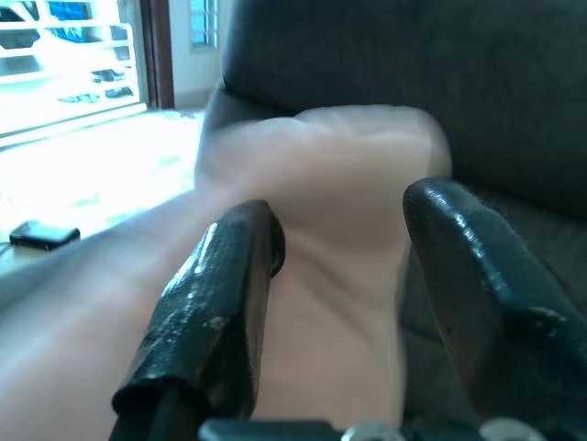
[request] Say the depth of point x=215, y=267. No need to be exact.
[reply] approximately 6 cm
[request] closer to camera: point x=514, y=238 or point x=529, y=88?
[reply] point x=514, y=238
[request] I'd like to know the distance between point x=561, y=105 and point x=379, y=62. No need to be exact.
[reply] approximately 19 cm
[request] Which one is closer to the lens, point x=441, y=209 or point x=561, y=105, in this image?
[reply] point x=441, y=209
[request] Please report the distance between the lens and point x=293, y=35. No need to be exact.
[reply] approximately 47 cm
